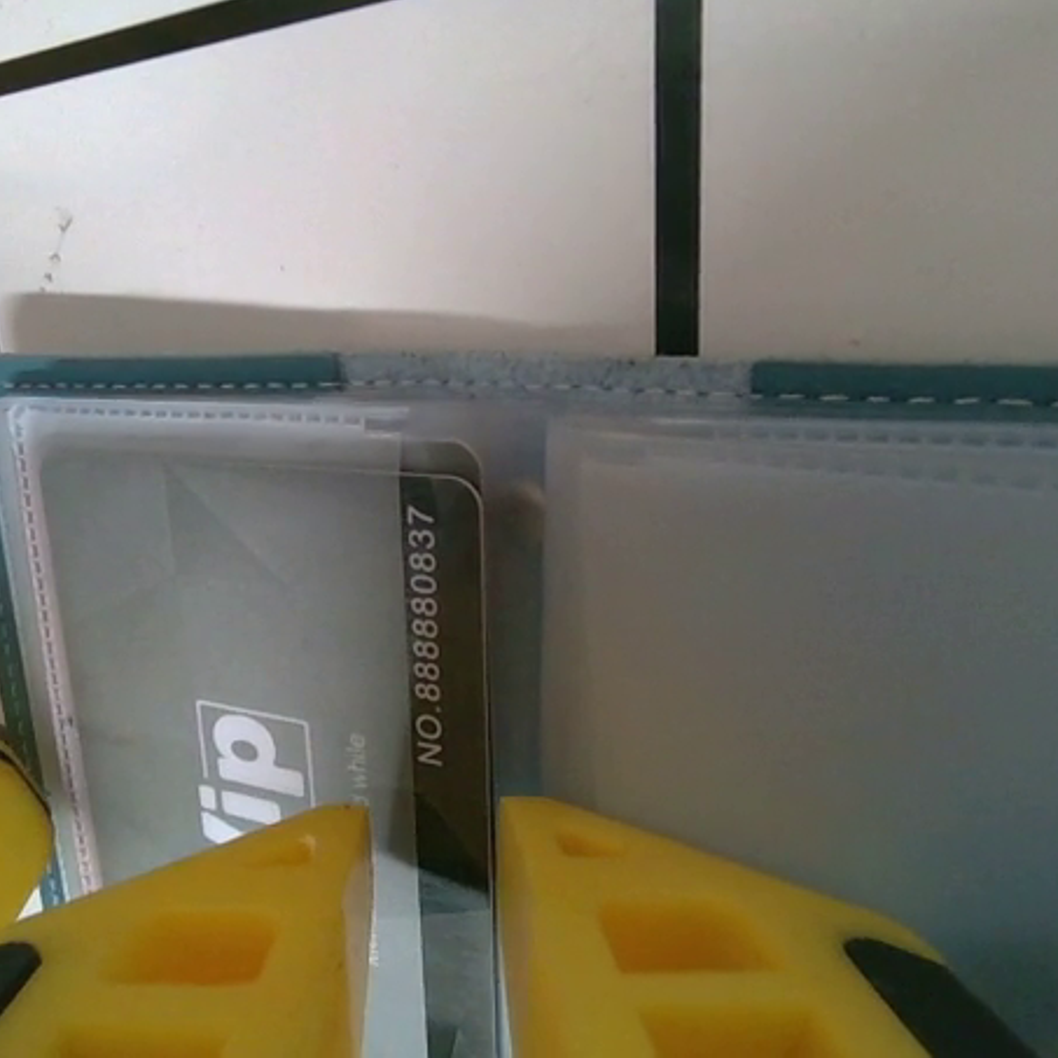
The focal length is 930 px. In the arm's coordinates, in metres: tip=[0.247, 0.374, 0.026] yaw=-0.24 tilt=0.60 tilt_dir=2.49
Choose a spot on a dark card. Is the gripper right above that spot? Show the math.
Dark card: at (454, 636)
Going straight down, the gripper lands at: (441, 842)
Offset right in the picture ≈ 0.002 m
Offset up in the picture ≈ 0.023 m
Picture right, in the arm's axes = (cos(yaw), sin(yaw)) = (cos(-0.24), sin(-0.24)) = (0.971, -0.238)
Picture up, in the arm's axes = (-sin(yaw), cos(yaw)) = (0.238, 0.971)
Move = offset right * picture right + offset up * picture up = 0.002 * (0.971, -0.238) + 0.023 * (0.238, 0.971) = (0.007, 0.022) m
Target = tip + move = (0.247, 0.374) + (0.007, 0.022) = (0.254, 0.396) m
Distance to move = sqrt(0.007^2 + 0.022^2) = 0.023 m
Lined up (within 0.02 m)? 0.023 >= 0.02, so no
